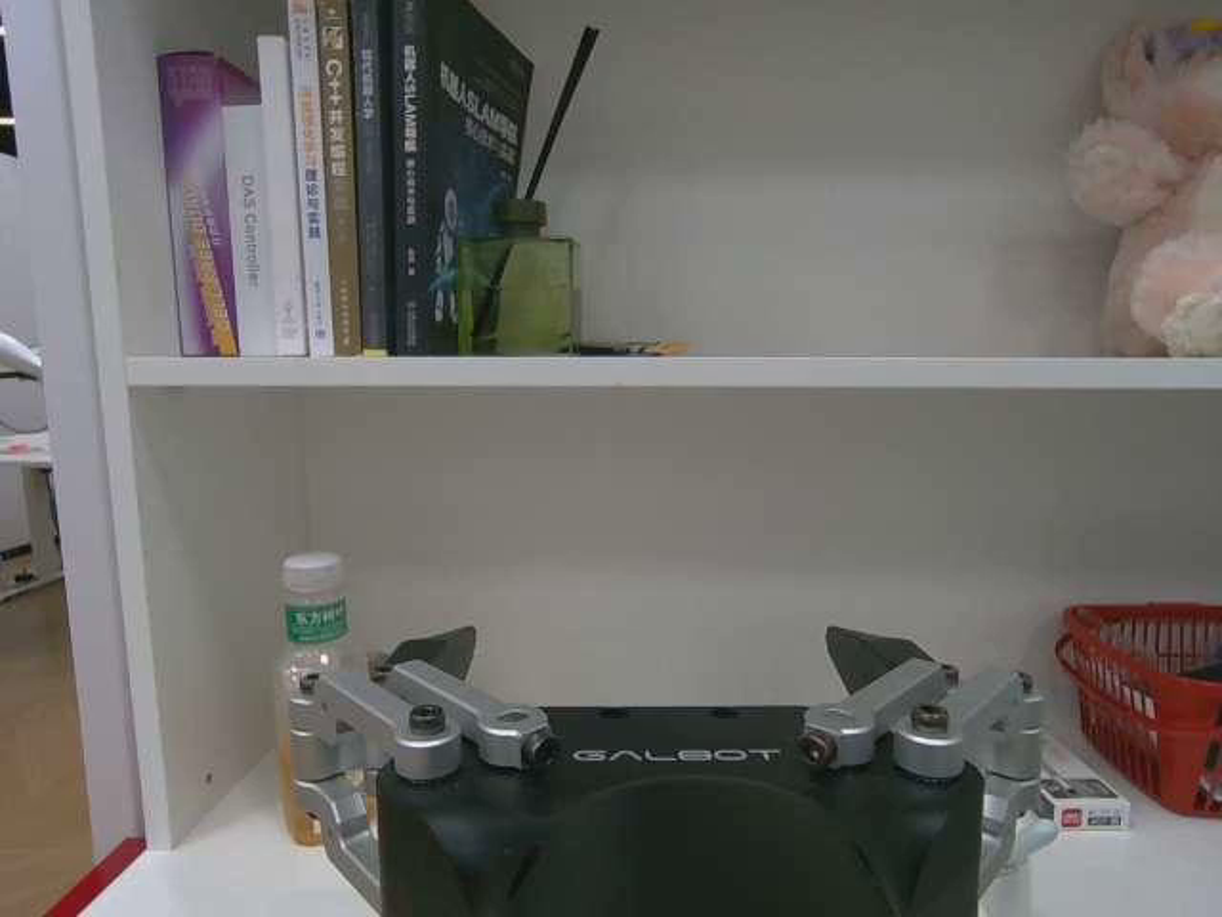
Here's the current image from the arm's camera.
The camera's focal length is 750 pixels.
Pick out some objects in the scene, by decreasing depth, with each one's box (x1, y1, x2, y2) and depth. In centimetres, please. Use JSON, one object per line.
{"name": "green glass diffuser bottle", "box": [456, 199, 580, 355], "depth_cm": 57.6}
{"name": "black diffuser stick", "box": [525, 27, 600, 199], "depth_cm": 57.0}
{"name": "red plastic basket", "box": [1056, 604, 1222, 818], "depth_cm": 56.4}
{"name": "small white box", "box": [1039, 736, 1132, 831], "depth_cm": 56.2}
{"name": "book", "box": [391, 0, 533, 355], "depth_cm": 55.5}
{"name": "pink plush toy", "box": [1069, 21, 1222, 355], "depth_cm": 55.0}
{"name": "book", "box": [317, 0, 363, 355], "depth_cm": 52.0}
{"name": "book", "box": [288, 0, 334, 357], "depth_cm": 52.0}
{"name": "book", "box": [258, 36, 307, 355], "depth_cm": 51.9}
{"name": "book", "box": [221, 105, 277, 355], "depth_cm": 51.5}
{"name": "book", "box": [157, 52, 258, 357], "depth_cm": 51.0}
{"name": "book", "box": [351, 0, 393, 355], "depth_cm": 50.0}

